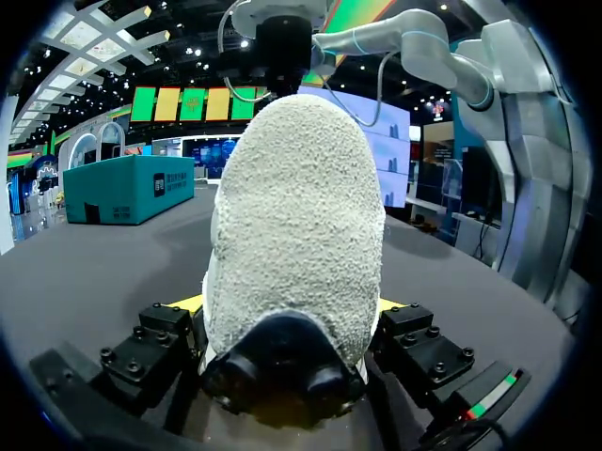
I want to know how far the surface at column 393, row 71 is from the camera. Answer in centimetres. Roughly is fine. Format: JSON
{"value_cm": 354}

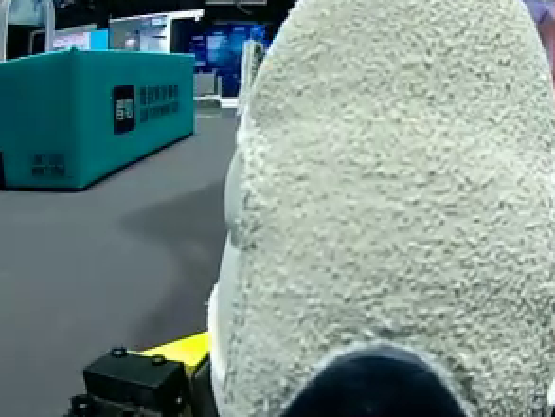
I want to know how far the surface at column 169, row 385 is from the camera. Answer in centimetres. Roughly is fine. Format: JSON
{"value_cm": 8}

